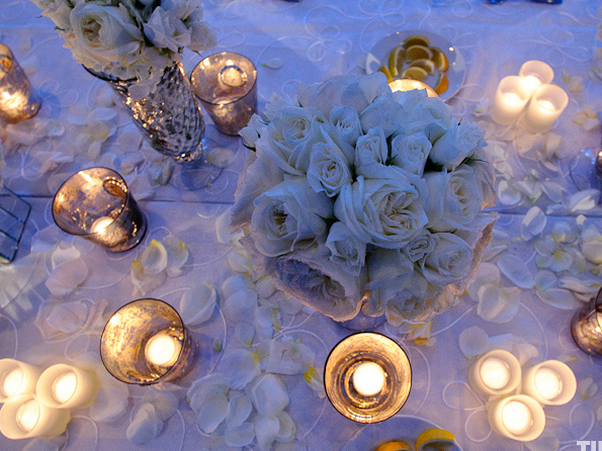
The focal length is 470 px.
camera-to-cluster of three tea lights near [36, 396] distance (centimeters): 47.1
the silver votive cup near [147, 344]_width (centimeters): 9.0
